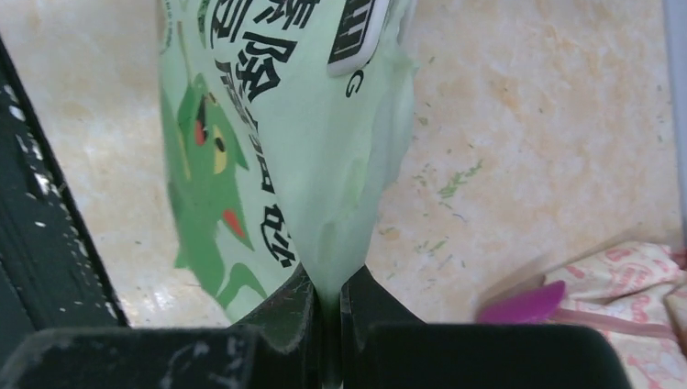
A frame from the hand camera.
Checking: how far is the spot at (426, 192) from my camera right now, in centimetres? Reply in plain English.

The distance between the lens and the spot at (426, 192) is 44 centimetres.

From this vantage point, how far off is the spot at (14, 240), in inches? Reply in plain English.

Measured from the camera, the spot at (14, 240) is 13 inches away.

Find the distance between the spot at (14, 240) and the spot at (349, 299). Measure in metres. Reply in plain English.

The spot at (349, 299) lies at a distance from the spot at (14, 240) of about 0.38 metres.

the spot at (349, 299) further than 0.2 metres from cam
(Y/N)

N

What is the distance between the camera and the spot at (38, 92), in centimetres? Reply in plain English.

Along the camera's viewing axis, the spot at (38, 92) is 33 centimetres out.

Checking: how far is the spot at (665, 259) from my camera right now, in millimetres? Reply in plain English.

From where the picture was taken, the spot at (665, 259) is about 482 millimetres away.

